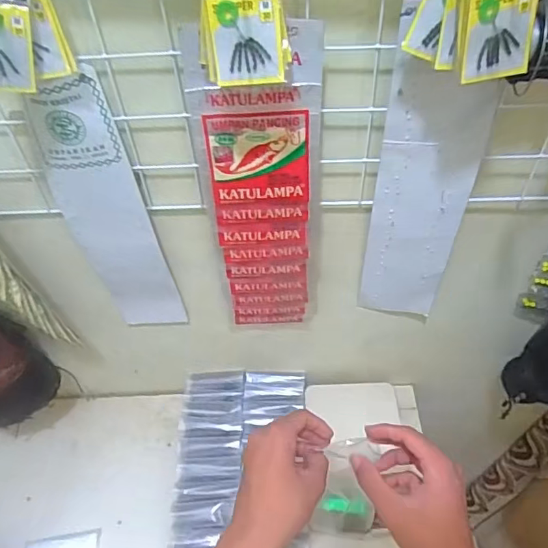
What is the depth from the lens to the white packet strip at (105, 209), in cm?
58.5
